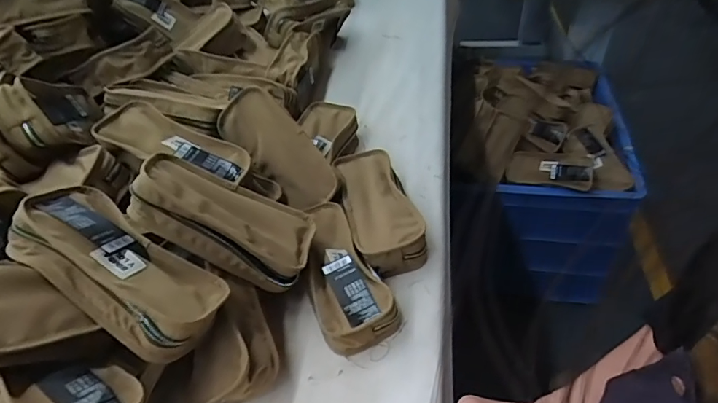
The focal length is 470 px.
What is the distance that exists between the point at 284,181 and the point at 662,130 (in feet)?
3.584

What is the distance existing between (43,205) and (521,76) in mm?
1172

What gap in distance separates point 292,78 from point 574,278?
952 millimetres

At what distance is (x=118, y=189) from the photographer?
0.564m

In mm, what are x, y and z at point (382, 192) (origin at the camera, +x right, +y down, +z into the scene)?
(31, -12, 613)

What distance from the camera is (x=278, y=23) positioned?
3.062 feet

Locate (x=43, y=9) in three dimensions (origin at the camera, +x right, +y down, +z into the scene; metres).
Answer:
(-0.532, -0.323, 0.818)

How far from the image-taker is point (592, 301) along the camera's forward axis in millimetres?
1308

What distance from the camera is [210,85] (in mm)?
776

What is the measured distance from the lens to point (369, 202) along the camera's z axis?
1.995 feet

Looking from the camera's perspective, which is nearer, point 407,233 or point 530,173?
point 407,233

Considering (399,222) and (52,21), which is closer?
(399,222)

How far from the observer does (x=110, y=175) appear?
0.557 m

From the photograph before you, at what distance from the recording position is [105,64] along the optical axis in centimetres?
75.6

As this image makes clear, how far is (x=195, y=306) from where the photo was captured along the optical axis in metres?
0.424

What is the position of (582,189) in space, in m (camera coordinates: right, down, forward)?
(0.504, -0.028, 1.027)

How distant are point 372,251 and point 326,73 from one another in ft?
1.775

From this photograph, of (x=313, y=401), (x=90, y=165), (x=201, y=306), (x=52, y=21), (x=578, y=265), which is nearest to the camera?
(x=201, y=306)

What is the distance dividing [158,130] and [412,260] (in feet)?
1.189

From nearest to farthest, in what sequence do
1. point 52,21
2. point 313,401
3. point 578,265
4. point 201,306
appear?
point 201,306 < point 313,401 < point 52,21 < point 578,265

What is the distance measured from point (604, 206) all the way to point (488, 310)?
1.513 ft

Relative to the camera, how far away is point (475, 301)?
1332 mm

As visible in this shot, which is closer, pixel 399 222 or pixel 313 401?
pixel 313 401
